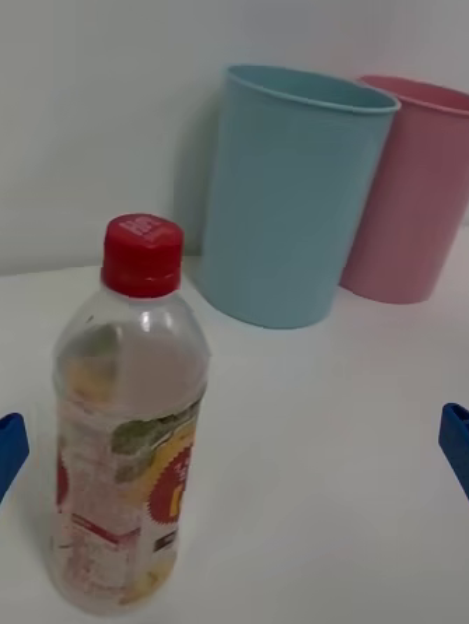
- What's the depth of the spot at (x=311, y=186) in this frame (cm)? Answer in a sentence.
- I'd say 47.5 cm.
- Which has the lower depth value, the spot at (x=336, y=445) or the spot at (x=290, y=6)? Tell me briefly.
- Closer: the spot at (x=336, y=445)
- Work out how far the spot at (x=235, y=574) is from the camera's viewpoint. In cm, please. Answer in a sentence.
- I'd estimate 32.5 cm.
